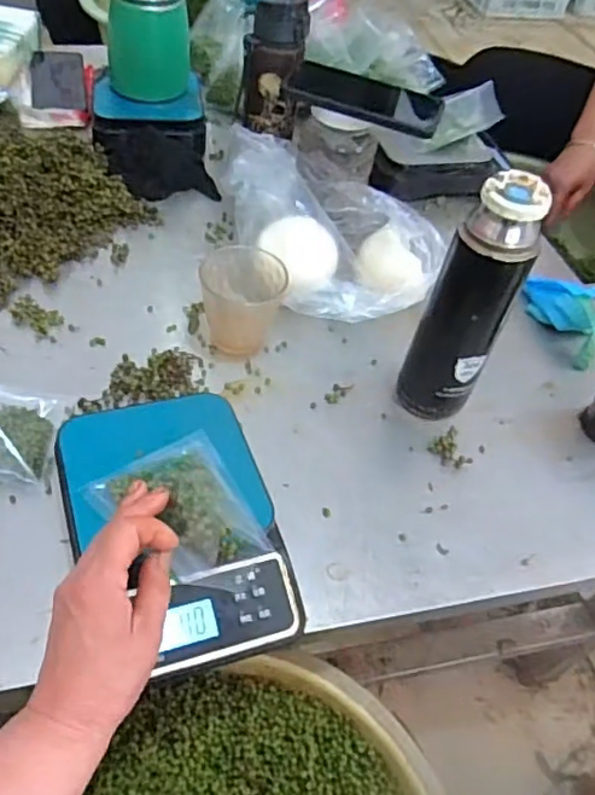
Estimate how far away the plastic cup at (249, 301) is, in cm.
68.1
